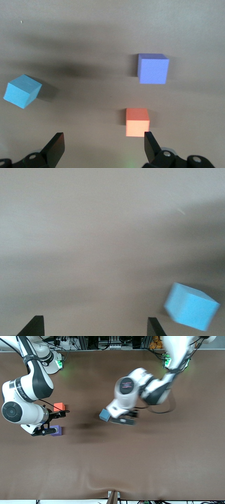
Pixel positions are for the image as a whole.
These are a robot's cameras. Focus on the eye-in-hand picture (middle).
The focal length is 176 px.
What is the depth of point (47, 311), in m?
0.384
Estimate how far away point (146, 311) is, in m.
0.373
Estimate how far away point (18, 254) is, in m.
0.363
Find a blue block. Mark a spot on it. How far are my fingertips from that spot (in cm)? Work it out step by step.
Where the fingertips would meet: pixel (95, 326), depth ~ 16.4 cm
Blue block: pixel (191, 306), depth ~ 29.7 cm
Forward = object depth - fingertip depth = 29.7 - 16.4 = 13.3 cm
Right of the fingertips ~ 15.5 cm
Down from the fingertips ~ 1.6 cm
Total distance = sqrt(forward**2 + right**2 + down**2) = sqrt(13.3**2 + 15.5**2 + 1.6**2) = 20.5 cm
